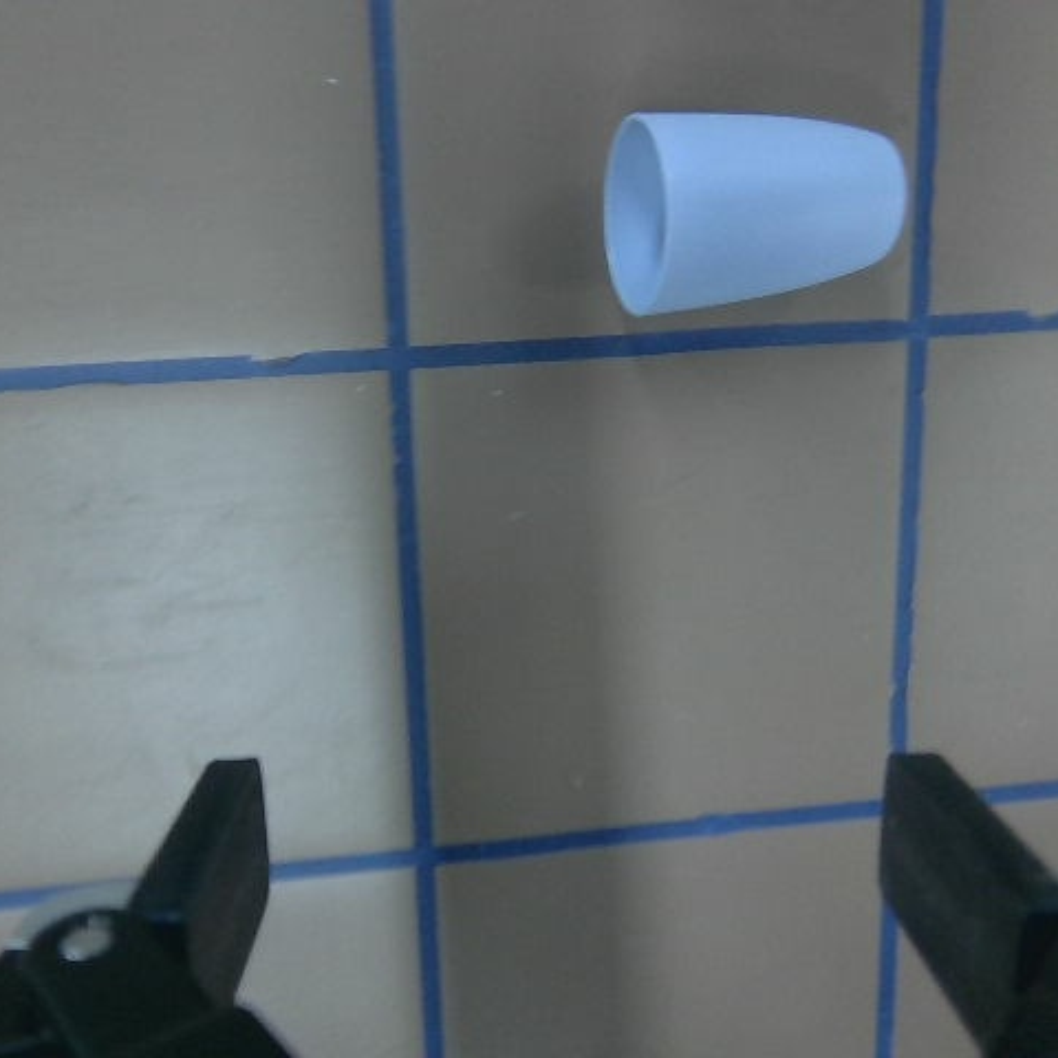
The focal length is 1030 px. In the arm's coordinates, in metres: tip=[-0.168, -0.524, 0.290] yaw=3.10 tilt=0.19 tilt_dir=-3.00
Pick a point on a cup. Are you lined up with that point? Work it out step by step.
Cup: at (728, 208)
Spot straight below the gripper: (409, 494)
Offset right in the image ≈ 0.116 m
Offset up in the image ≈ 0.115 m
Image right, in the arm's axes = (cos(yaw), sin(yaw)) = (cos(3.10), sin(3.10)) = (-0.999, 0.042)
Image up, in the arm's axes = (-sin(yaw), cos(yaw)) = (-0.042, -0.999)
Move = offset right × image right + offset up × image up = 0.116 × (-0.999, 0.042) + 0.115 × (-0.042, -0.999) = (-0.121, -0.110) m
Goal = tip + move = (-0.168, -0.524) + (-0.121, -0.110) = (-0.289, -0.634) m
Length of the move = √((-0.121)² + (-0.110)²) = 0.164 m
Lined up (within 0.02 m)? 0.164 ≥ 0.02, so no
